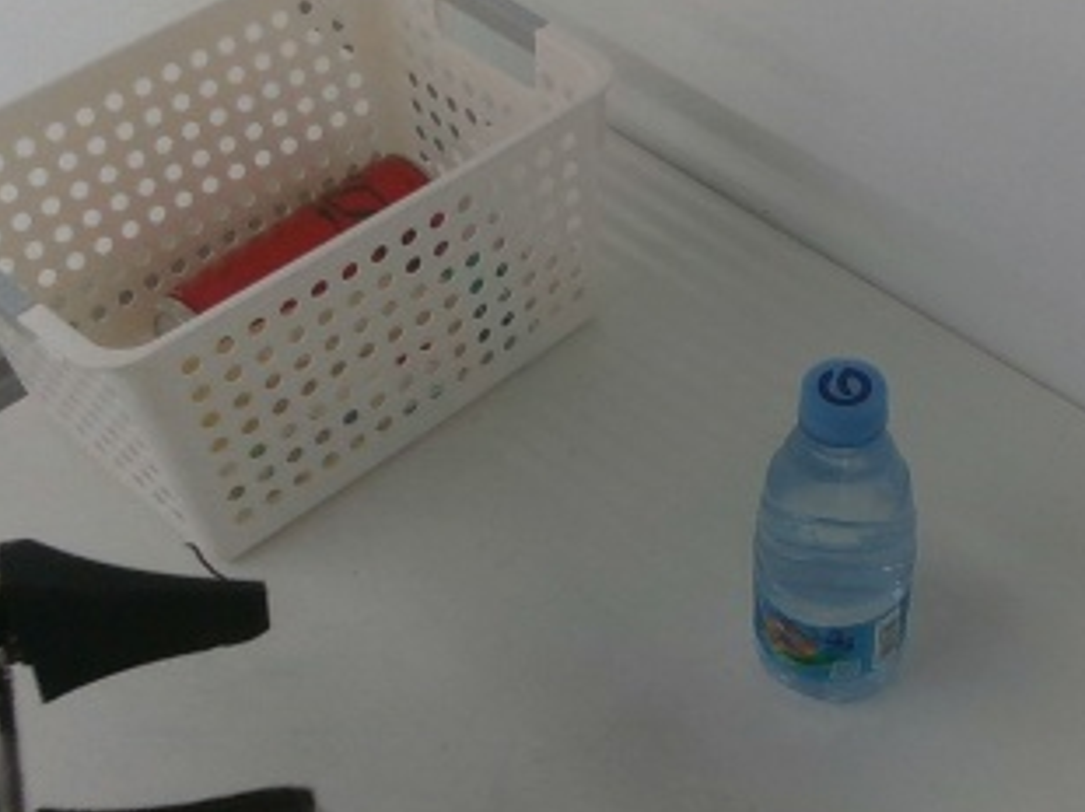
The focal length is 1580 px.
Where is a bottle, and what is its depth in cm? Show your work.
Position in the image: (831, 579)
Edge pixels: (757, 530), (915, 530)
Size in the image = 915 − 757 = 158 px
Real size ≈ 6.0 cm
Distance = focal length × real size / size in the image = 1580 × 6.0 / 158 = 60.0 cm
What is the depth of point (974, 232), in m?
0.762
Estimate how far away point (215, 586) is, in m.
0.469
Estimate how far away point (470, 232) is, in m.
0.690
